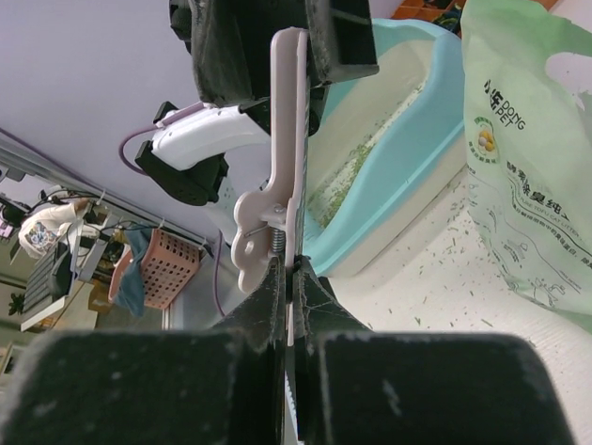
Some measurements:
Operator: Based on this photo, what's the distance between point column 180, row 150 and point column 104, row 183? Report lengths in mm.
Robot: 632 mm
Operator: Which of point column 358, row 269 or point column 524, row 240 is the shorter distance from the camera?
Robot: The closer one is point column 524, row 240.
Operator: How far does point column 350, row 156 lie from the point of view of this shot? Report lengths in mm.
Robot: Somewhere near 824 mm.
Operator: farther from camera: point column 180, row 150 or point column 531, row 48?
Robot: Point column 180, row 150, it's more distant.
